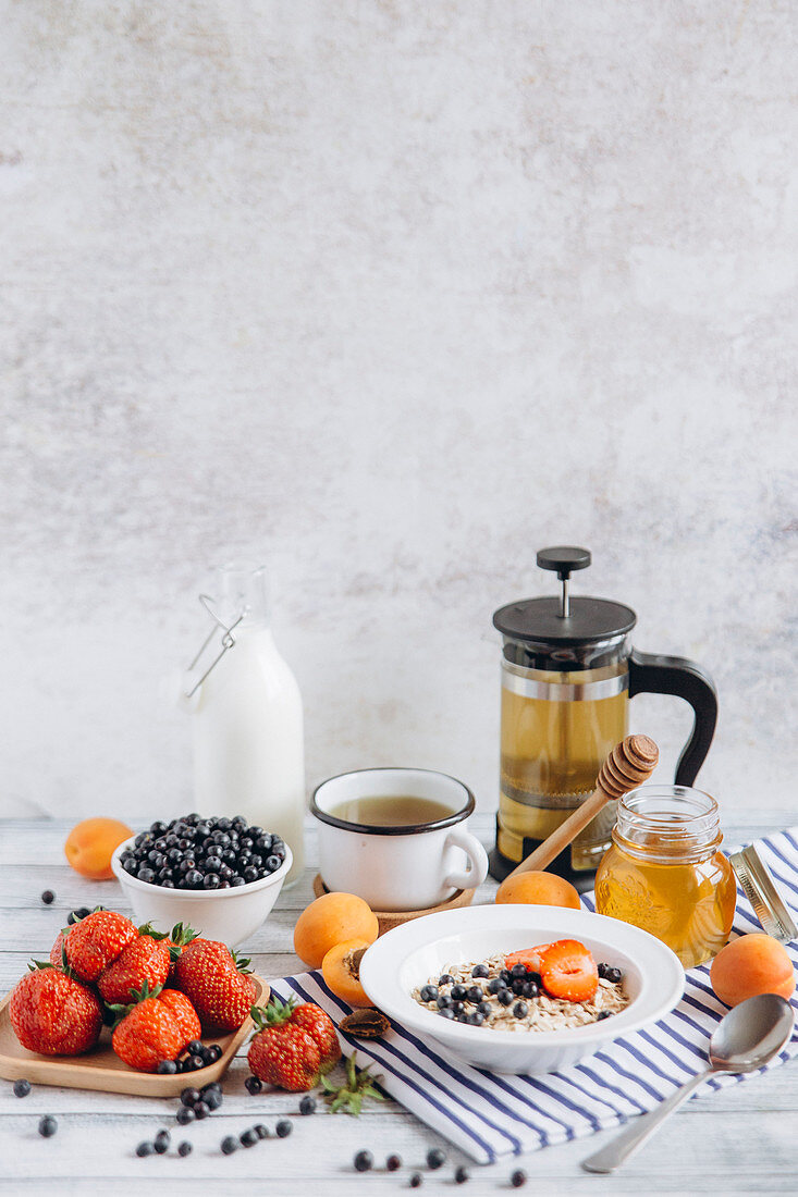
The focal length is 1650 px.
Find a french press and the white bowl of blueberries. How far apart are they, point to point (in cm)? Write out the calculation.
French press: pixel (576, 714), depth ≈ 112.1 cm
White bowl of blueberries: pixel (203, 875), depth ≈ 101.9 cm
Difference across the image ≈ 25.8 cm
Depth difference = 112.1 − 101.9 = 10.2 cm
Straight-line distance = √(difference across the image² + depth difference²) = √(25.8² + 10.2²) = 27.7 cm
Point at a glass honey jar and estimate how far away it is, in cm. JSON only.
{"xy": [670, 872], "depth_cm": 101.4}
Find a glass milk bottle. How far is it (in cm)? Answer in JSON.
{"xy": [249, 718], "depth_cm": 113.1}
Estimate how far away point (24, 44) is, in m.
1.153
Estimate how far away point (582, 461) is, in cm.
122.5
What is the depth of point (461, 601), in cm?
124.8
